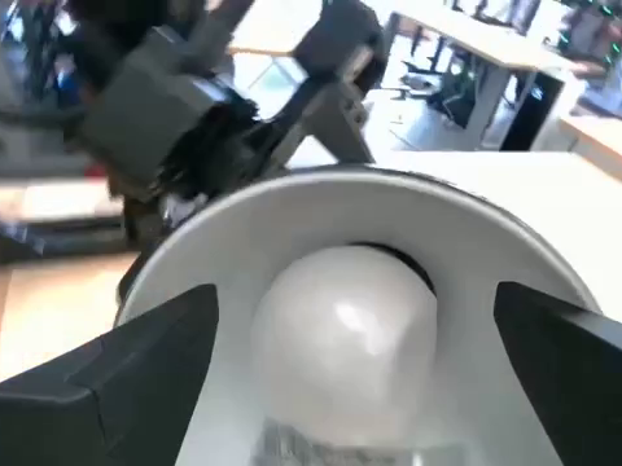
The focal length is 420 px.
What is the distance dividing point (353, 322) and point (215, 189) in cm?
11.6

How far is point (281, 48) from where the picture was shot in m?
1.831

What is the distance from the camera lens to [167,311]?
3.52 inches

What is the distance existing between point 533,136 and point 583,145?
194 millimetres

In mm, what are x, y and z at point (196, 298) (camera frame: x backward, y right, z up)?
(-97, -26, -15)

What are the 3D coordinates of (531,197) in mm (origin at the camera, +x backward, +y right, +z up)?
(-959, 518, 83)

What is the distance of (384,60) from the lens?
235mm

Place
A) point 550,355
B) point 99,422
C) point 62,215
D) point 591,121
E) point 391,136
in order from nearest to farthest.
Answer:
1. point 99,422
2. point 550,355
3. point 62,215
4. point 591,121
5. point 391,136

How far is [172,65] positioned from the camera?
16.7cm

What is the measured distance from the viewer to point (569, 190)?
1.021 meters

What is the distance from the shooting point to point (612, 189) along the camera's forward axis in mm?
1073

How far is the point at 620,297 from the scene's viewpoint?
2.340 ft

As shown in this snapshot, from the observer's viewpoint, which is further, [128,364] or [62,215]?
[62,215]

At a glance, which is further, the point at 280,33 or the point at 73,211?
the point at 280,33

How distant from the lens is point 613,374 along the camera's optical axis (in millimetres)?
67

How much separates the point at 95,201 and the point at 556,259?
0.696m

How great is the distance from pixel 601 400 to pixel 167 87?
16.9 cm

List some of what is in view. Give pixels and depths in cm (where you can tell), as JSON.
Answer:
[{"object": "pale shade", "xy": [346, 209]}, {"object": "white lightbulb", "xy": [346, 325], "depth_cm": 13.7}]
